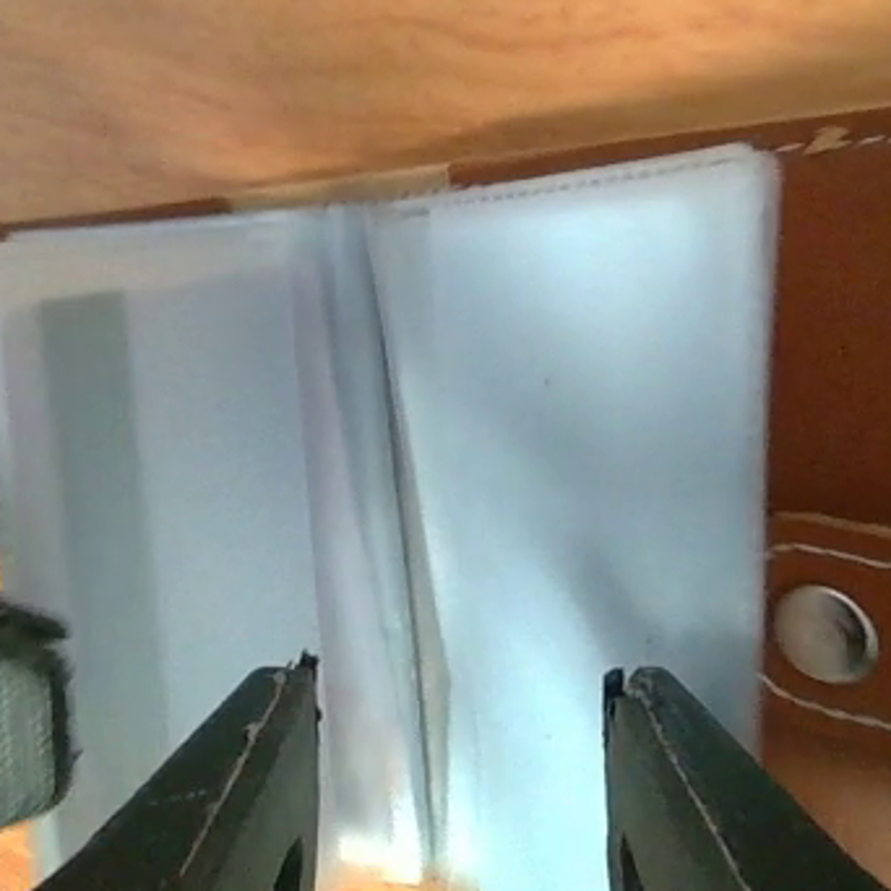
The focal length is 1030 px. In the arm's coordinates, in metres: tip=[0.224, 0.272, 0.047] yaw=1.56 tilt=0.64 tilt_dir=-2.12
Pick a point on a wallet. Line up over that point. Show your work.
Wallet: pixel (488, 433)
Going straight down, the gripper lands at: (571, 639)
Offset right in the image ≈ -0.011 m
Offset up in the image ≈ 0.022 m
Image right, in the arm's axes = (cos(yaw), sin(yaw)) = (cos(1.56), sin(1.56)) = (0.011, 1.000)
Image up, in the arm's axes = (-sin(yaw), cos(yaw)) = (-1.000, 0.011)
Move = offset right · image right + offset up · image up = -0.011 · (0.011, 1.000) + 0.022 · (-1.000, 0.011) = (-0.022, -0.011) m
New position = tip + move = (0.224, 0.272) + (-0.022, -0.011) = (0.202, 0.261) m
Length of the move = √((-0.022)² + (-0.011)²) = 0.025 m
Already lined up (within 0.02 m)? 0.025 ≥ 0.02, so no
